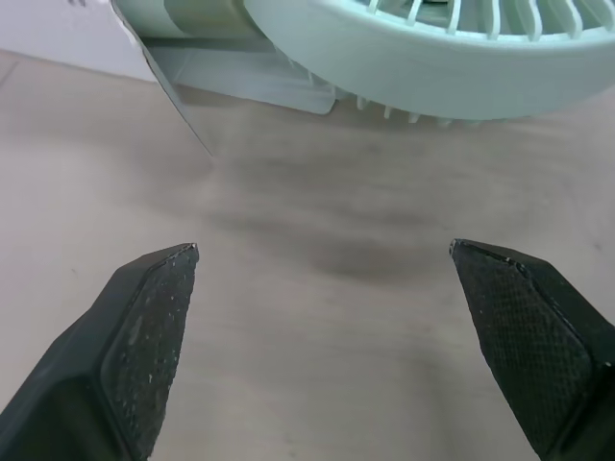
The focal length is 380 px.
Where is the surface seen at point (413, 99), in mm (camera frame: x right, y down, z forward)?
(25, -32, 90)

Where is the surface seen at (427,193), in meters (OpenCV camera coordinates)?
(0.043, -0.014, 0.140)

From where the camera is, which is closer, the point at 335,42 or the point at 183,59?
the point at 335,42

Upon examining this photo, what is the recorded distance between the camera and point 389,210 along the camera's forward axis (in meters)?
0.139

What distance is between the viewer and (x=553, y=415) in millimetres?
65

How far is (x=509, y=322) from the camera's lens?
7.6cm

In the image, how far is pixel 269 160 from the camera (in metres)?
0.157

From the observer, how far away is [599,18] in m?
0.081

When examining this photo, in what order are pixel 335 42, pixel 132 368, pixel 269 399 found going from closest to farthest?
1. pixel 132 368
2. pixel 335 42
3. pixel 269 399

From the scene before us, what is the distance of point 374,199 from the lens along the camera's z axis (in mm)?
142

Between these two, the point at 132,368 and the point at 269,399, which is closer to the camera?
the point at 132,368

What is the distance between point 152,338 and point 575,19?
106mm

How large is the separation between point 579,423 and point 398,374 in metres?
0.055

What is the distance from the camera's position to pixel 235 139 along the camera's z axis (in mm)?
165

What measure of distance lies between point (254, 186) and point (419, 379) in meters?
0.092

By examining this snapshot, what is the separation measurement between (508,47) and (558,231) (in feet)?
0.253

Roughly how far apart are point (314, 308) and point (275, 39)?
0.083m

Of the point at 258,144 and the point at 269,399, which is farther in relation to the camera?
the point at 258,144

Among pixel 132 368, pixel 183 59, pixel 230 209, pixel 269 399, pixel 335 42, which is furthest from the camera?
pixel 183 59

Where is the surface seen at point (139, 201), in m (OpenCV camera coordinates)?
(-0.071, -0.012, 0.158)

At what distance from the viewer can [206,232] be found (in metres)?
0.147

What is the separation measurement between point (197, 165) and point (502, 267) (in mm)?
126

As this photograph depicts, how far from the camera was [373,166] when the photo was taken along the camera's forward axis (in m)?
0.148
